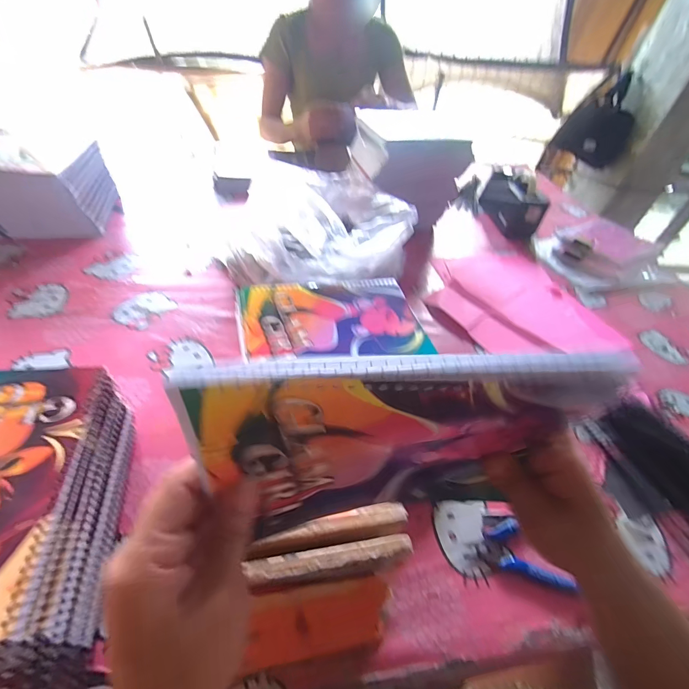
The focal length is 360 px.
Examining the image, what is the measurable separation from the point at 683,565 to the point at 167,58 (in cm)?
198.2

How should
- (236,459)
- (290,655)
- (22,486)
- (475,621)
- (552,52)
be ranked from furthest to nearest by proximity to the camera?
(552,52) → (475,621) → (290,655) → (22,486) → (236,459)

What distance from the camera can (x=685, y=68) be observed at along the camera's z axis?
1.444 m

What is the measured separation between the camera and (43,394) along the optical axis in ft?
0.984

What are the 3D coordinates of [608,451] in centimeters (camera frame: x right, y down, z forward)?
(33.9, 13.7, 46.2)

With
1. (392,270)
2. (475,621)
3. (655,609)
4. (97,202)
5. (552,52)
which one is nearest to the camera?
(655,609)

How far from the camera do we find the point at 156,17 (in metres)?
1.323

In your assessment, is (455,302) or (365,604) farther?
(455,302)

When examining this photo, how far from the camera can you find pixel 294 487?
8.09 inches

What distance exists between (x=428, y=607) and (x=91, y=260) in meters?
0.704

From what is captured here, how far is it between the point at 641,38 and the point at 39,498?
103.55 inches

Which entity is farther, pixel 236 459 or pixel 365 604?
pixel 365 604

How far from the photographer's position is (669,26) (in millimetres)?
1552

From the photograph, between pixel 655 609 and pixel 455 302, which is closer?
pixel 655 609

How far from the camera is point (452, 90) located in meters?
1.651

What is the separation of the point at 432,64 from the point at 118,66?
128.0 centimetres

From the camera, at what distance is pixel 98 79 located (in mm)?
1404

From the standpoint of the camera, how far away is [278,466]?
191mm

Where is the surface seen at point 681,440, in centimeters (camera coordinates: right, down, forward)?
(42.4, 12.0, 45.4)

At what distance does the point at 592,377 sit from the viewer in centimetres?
15.7

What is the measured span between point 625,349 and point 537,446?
52.8cm

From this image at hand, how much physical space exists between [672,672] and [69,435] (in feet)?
1.464

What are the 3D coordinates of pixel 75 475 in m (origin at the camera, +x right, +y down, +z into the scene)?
(-0.199, 0.097, 0.267)
